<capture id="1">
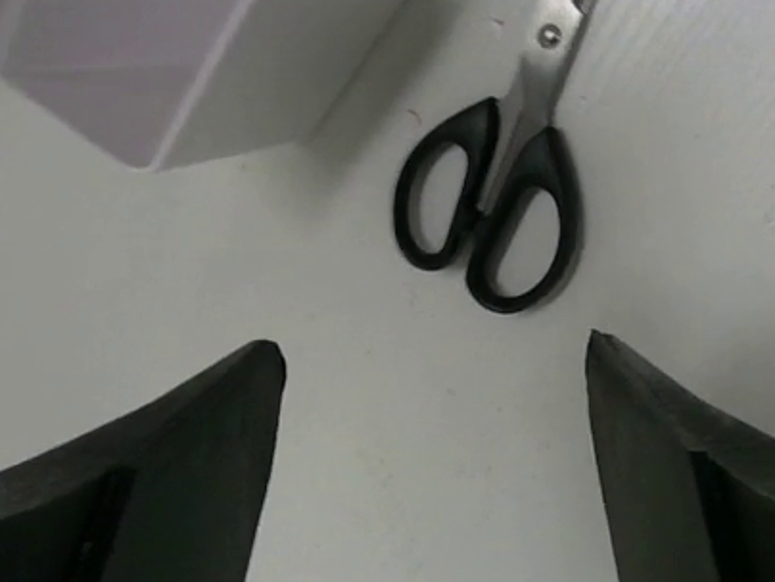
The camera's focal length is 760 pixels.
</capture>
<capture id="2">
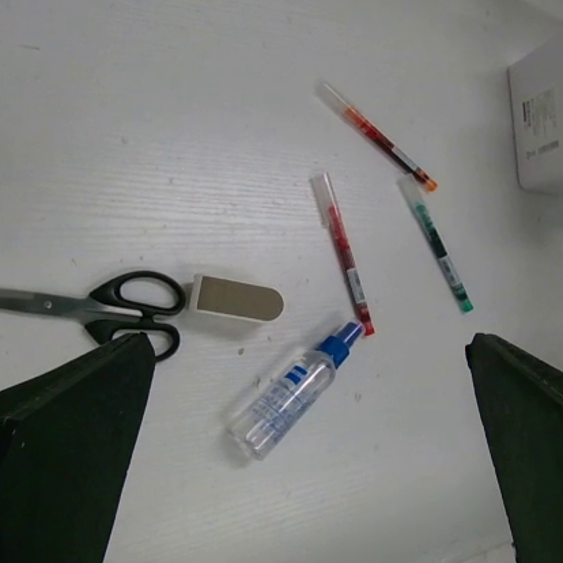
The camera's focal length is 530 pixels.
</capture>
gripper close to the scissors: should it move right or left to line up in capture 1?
right
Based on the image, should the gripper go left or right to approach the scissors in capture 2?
left
